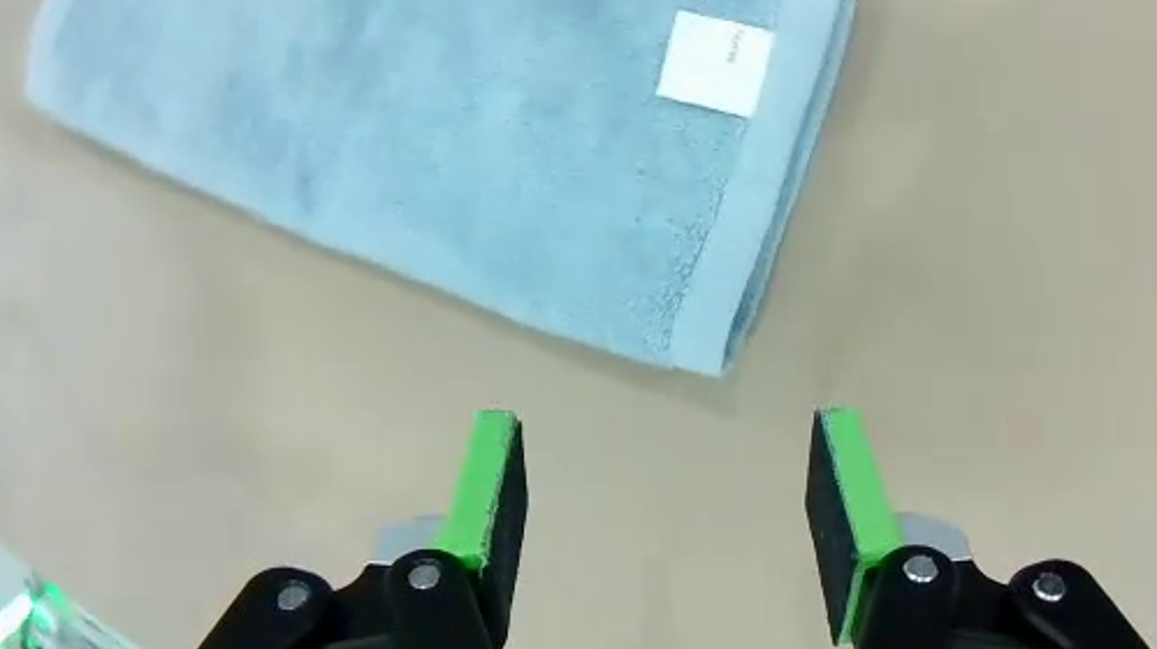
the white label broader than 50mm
No
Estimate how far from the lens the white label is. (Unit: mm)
292
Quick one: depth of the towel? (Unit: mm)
306
